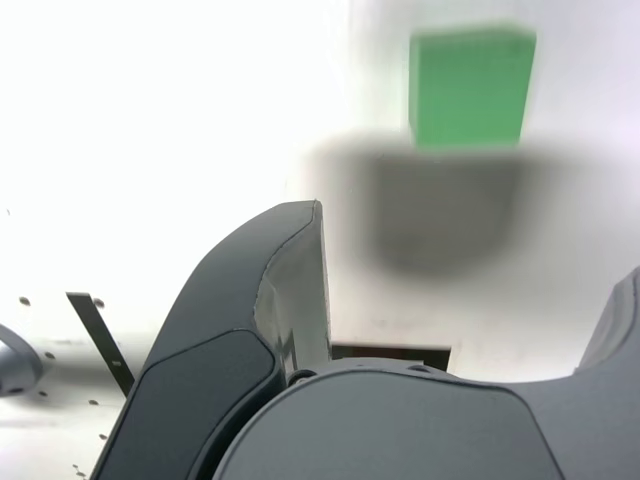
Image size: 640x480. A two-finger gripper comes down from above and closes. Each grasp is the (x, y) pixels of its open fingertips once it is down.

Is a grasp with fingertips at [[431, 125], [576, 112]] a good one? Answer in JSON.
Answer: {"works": false, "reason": "finger_hits_object"}

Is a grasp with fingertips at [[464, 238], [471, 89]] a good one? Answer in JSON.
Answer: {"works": false, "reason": "finger_hits_object"}

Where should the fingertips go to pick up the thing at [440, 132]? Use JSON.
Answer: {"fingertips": [[384, 86], [532, 72]]}

